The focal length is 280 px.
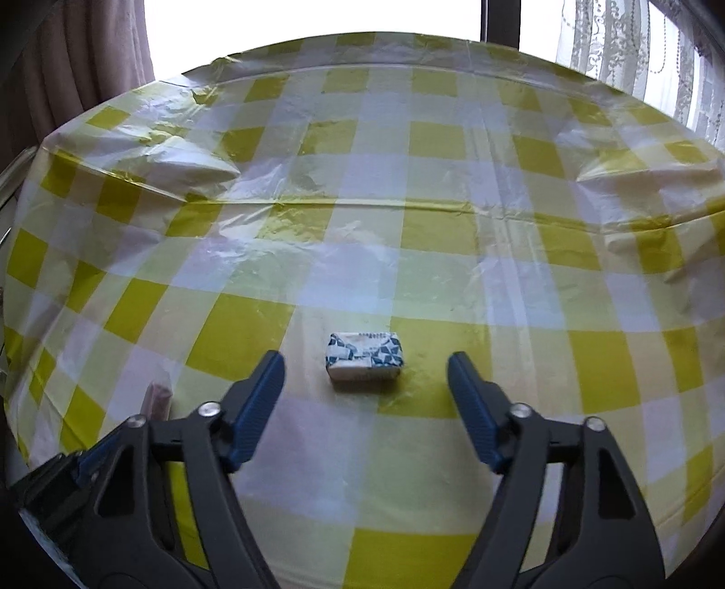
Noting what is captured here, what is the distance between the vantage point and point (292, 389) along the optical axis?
12.6cm

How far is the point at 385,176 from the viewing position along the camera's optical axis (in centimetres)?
22.8

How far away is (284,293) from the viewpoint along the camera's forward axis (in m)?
0.17

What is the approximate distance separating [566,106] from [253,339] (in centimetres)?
43.1

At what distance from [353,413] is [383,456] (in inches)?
0.95

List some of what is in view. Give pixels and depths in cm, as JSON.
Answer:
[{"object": "checked worktop", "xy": [453, 254], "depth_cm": 17.9}, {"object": "blue-white packet", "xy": [364, 358], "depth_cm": 12.0}]

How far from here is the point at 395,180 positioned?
0.23 metres

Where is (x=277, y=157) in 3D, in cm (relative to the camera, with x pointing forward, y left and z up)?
(25.9, 9.2, 12.9)

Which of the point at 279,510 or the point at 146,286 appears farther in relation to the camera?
the point at 146,286

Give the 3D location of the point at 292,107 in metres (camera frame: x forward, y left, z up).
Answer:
(0.281, 0.090, 0.211)

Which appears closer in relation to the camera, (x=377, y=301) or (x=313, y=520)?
(x=313, y=520)

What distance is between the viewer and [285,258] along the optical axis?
186mm

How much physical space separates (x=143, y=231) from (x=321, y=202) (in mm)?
189

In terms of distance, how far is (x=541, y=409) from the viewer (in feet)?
0.36

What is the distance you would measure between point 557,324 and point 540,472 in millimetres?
119

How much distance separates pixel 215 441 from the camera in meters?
0.06

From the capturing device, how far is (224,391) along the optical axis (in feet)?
0.41

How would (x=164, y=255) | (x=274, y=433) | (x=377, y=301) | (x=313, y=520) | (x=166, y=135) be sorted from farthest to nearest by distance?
(x=166, y=135), (x=164, y=255), (x=377, y=301), (x=274, y=433), (x=313, y=520)
